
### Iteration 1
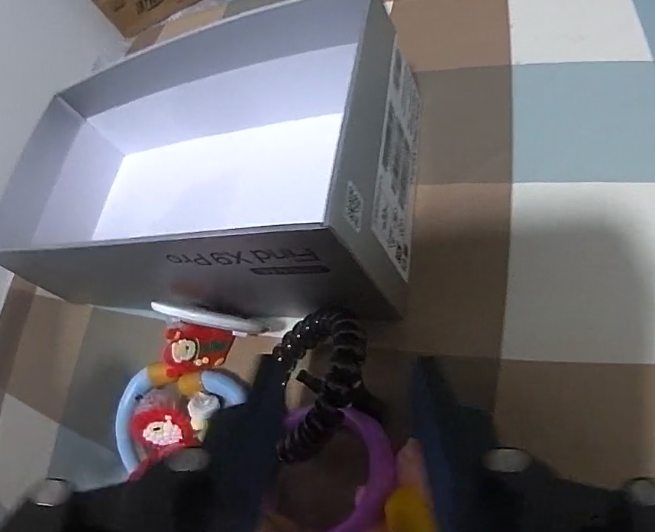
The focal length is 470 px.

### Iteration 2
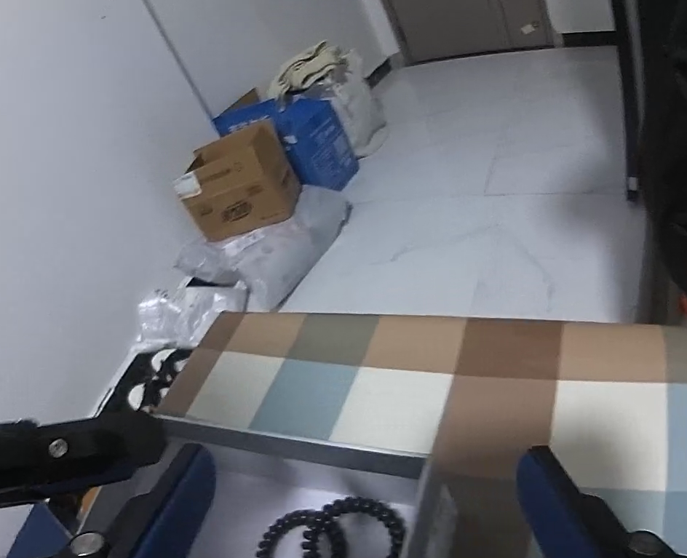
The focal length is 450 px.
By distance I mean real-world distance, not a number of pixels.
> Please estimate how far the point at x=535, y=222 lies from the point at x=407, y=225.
Roughly 0.331 meters.
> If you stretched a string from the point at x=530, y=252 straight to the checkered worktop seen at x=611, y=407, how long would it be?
Roughly 0.767 meters.
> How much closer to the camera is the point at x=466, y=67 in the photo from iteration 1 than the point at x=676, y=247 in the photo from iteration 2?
0.165 meters.
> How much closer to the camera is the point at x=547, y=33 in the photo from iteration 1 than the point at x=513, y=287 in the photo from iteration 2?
0.682 meters.
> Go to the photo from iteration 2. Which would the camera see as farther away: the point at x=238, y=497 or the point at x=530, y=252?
The point at x=530, y=252.
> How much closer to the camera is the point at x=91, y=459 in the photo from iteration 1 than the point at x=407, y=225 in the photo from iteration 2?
0.968 meters.
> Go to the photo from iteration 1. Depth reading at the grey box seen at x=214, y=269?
Roughly 0.133 meters.
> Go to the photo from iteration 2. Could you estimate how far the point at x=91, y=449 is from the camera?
Roughly 0.110 meters.
